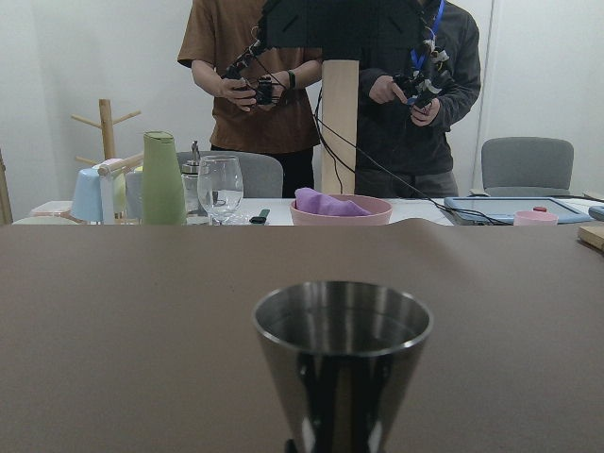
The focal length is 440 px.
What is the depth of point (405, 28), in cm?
114.7
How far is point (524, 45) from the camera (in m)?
2.42
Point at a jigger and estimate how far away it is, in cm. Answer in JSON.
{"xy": [338, 384], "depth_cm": 15.2}
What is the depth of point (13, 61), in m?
2.30
